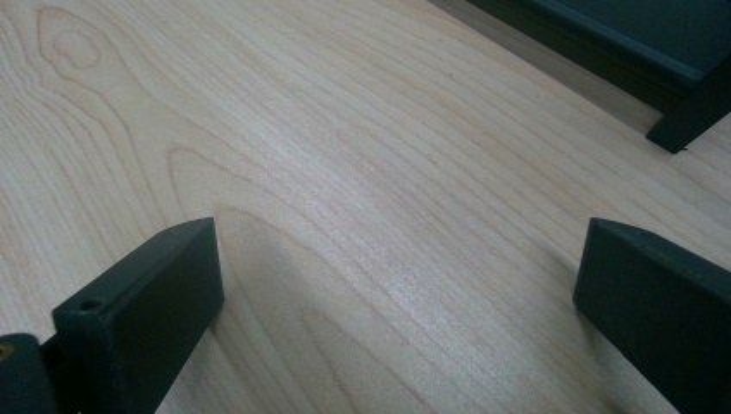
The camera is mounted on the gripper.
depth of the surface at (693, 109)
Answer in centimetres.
Around 7.7 centimetres.
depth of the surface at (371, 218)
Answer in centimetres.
Around 8.7 centimetres.
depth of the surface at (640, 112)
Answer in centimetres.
Around 9.9 centimetres.
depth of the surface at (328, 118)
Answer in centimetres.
Around 10.2 centimetres.
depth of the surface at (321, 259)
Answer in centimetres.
Around 8.2 centimetres.
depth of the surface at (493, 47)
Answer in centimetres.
Around 11.4 centimetres.
